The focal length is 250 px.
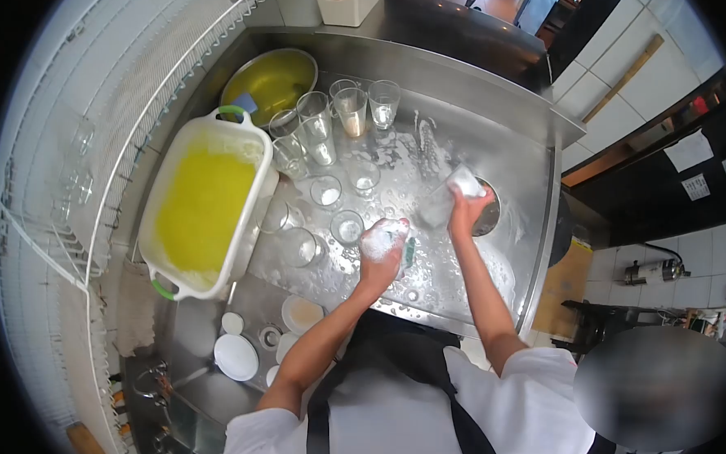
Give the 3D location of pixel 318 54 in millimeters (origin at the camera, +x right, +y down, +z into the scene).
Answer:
(-190, -701, 839)

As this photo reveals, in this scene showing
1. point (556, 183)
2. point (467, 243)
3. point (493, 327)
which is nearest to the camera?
point (493, 327)

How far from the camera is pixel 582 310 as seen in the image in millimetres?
1373

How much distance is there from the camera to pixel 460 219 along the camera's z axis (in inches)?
18.64

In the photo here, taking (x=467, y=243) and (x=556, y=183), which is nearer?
(x=467, y=243)

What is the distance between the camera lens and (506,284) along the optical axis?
0.632 m

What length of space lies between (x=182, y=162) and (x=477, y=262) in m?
0.762

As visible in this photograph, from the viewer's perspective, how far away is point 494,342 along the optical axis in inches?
15.17

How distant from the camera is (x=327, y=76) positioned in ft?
2.615

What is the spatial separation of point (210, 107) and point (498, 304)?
3.147 ft

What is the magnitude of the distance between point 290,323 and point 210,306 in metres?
0.397

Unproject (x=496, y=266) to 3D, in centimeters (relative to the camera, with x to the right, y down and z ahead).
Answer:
(38.3, 11.4, 64.2)

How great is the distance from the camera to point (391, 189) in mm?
686

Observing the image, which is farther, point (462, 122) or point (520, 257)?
point (462, 122)

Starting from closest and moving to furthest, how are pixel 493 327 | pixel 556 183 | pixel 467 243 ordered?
pixel 493 327, pixel 467 243, pixel 556 183

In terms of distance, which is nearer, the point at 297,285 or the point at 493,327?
the point at 493,327

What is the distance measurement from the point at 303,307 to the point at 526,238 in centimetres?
83.7

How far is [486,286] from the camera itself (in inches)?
17.23

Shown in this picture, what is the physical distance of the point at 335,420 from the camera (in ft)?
0.708

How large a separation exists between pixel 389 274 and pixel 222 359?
1.087 meters

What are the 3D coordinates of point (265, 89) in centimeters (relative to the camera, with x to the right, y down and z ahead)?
(-33.9, -46.8, 72.2)

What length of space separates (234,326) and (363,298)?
90.0cm

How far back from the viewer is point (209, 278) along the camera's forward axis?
20.18 inches
